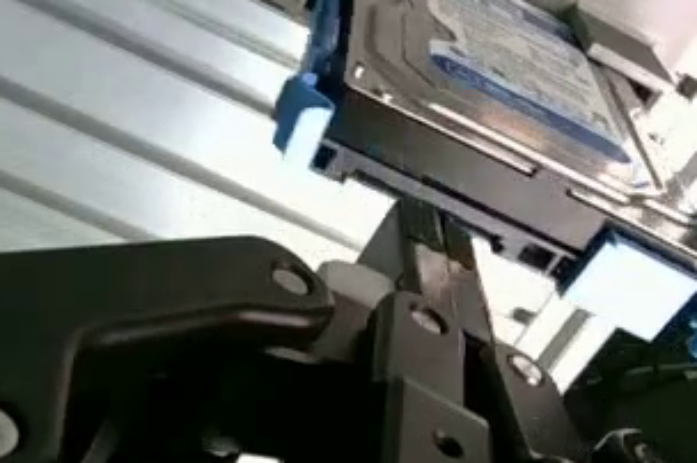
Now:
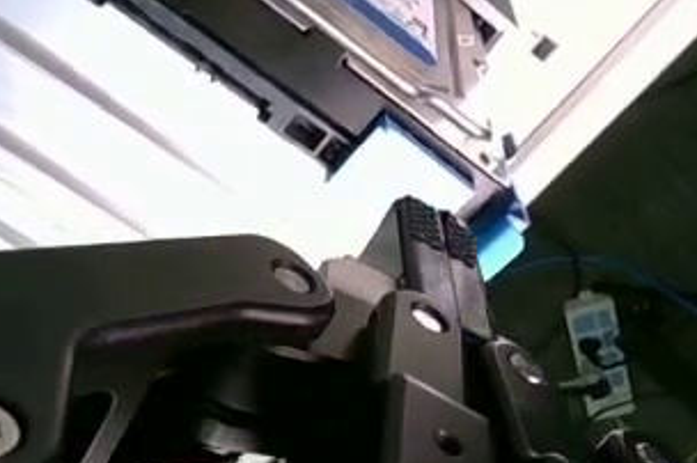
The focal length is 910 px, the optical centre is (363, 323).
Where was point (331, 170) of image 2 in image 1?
[561, 284]
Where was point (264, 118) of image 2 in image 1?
[497, 249]
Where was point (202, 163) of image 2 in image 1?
hidden
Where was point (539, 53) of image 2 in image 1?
[685, 92]
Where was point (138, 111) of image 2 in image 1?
[311, 213]
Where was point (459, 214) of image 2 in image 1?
[685, 301]
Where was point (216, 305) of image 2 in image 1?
on the gripper
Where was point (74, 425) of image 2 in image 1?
on the gripper
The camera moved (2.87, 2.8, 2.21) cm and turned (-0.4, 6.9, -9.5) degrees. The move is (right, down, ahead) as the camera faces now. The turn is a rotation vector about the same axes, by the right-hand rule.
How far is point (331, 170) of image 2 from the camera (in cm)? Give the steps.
Same point in image 1: (561, 284)
Lens distortion: small
Without the rotation = (561, 284) rotated by (0.4, -6.9, 9.5) degrees = (453, 302)
Disparity in y = 302 - 170 = 132 px
Pixels from centre = 302 - 323 = -21 px
Depth = (focal length · move down - pixels from centre · move ahead) / disparity = (910 · 2.8 - (-21) · 2.21) / 132 = (2548 - (-46.41)) / 132 = 2594.41 / 132 = 19.7 cm
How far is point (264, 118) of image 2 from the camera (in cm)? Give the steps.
Same point in image 1: (497, 249)
Lens distortion: small
Without the rotation = (497, 249) rotated by (0.4, -6.9, 9.5) degrees = (398, 257)
Disparity in y = 257 - 118 = 139 px
Pixels from centre = 257 - 323 = -66 px
Depth = (focal length · move down - pixels from centre · move ahead) / disparity = (910 · 2.8 - (-66) · 2.21) / 139 = (2548 - (-145.86)) / 139 = 2693.86 / 139 = 19.4 cm
